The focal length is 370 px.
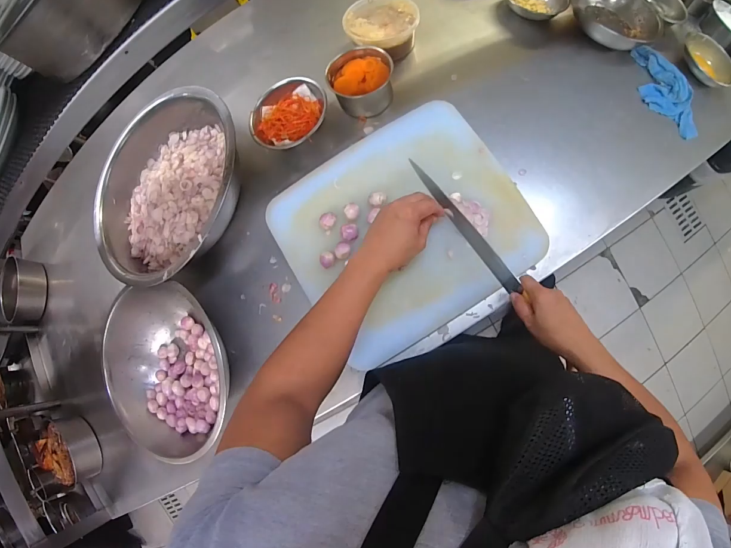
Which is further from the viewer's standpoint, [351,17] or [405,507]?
[351,17]

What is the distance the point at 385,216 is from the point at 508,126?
321 mm

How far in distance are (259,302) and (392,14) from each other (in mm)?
602

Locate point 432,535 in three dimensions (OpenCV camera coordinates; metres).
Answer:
(0.031, 0.141, 0.160)

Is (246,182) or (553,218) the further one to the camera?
(246,182)

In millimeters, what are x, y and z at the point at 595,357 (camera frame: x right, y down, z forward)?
(276, 102, 377)

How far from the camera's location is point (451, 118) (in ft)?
1.96

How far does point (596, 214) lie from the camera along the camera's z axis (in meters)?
0.56

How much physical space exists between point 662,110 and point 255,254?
895 millimetres

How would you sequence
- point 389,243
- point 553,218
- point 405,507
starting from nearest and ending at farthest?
point 405,507
point 389,243
point 553,218

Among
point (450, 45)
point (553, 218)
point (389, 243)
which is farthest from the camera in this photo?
point (450, 45)

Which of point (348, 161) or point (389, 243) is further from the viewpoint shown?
point (348, 161)

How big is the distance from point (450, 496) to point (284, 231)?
1.658ft

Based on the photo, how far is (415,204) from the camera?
491 mm

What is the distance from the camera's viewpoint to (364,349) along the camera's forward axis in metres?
0.58

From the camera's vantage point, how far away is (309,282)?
59.0cm

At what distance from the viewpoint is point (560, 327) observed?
1.339 feet

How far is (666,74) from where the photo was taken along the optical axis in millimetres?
520

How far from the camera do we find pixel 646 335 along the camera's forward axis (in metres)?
1.21

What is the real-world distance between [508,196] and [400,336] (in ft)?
0.96

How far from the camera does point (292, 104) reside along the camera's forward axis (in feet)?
2.15

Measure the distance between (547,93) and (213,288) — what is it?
75.4cm

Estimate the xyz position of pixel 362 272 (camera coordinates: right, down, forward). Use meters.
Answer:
(-0.004, -0.002, 0.465)
